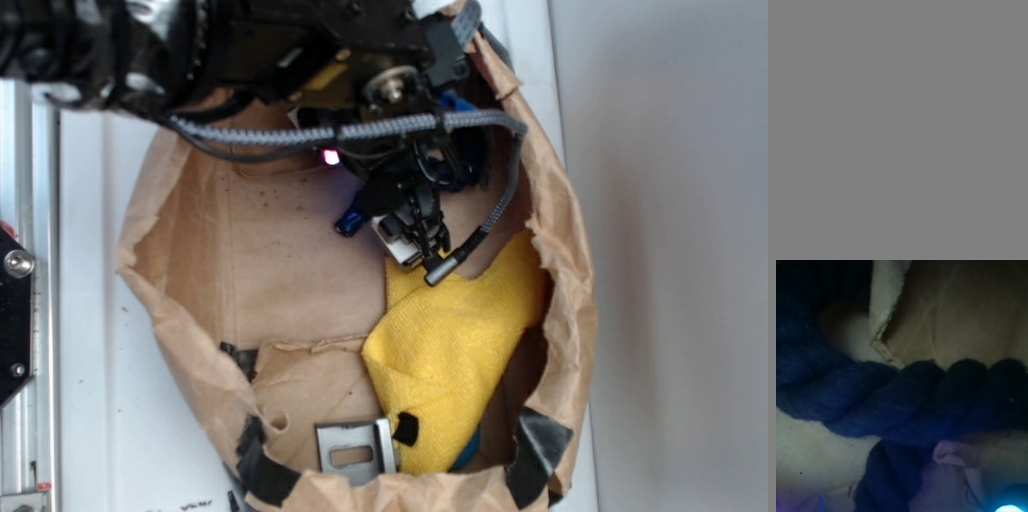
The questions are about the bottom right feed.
What depth does the camera see the point at (784,427) at? (in mm) No need to be exact.
around 84 millimeters
Say which is more distant from the camera: the point at (789,319) or the point at (1019,277).
the point at (1019,277)
distance from the point at (1019,277) to the point at (792,277)? (in mm) No need to be exact.
around 64 millimeters
How far from the point at (789,462) is the point at (994,479)? (in mm) No need to be exact.
around 63 millimeters
How far from the camera would you say the point at (792,277) is? (in mm) No need to be exact.
around 68 millimeters
